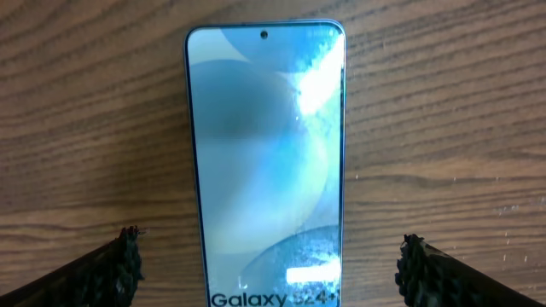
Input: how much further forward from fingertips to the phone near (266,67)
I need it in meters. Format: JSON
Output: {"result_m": 0.064}
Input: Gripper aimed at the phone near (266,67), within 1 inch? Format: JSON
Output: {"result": false}
